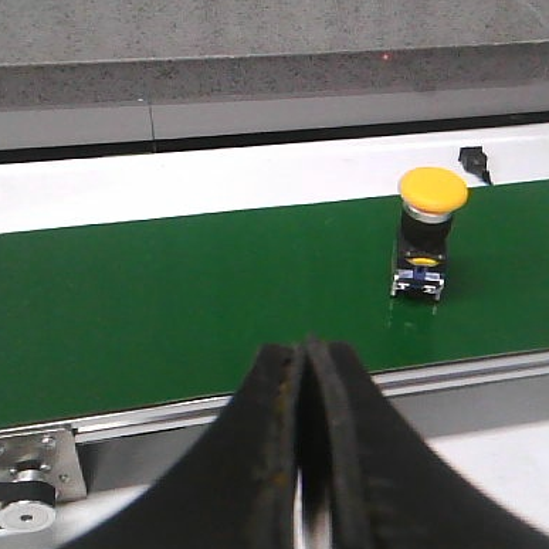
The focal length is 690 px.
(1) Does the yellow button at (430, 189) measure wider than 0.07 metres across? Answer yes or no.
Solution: no
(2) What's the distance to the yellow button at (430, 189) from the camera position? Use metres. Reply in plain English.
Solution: Roughly 0.373 metres.
